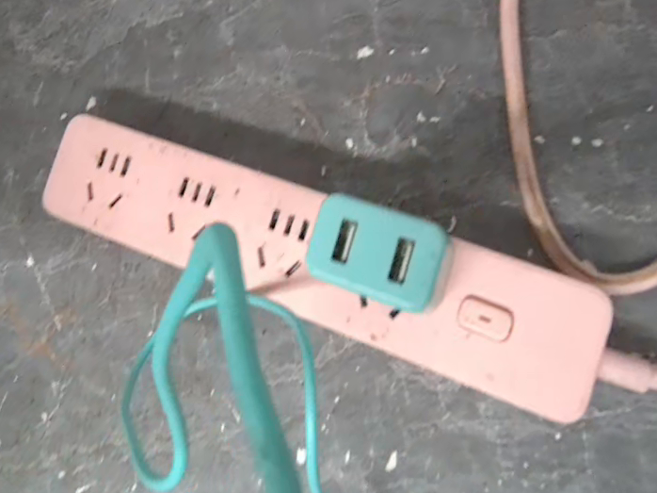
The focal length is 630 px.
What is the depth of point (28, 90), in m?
0.328
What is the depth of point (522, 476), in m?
0.235
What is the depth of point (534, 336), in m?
0.215
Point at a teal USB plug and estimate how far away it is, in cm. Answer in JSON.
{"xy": [374, 249], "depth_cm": 18.9}
